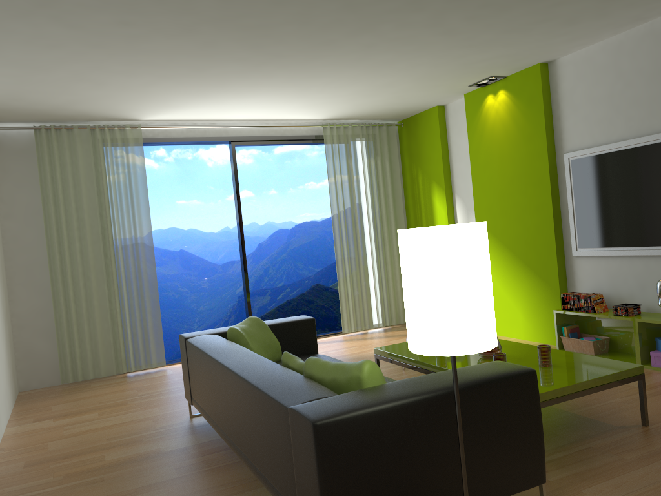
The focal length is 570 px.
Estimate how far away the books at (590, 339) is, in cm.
494.1
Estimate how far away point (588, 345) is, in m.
4.934
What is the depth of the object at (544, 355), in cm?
342.6
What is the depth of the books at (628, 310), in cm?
460.5
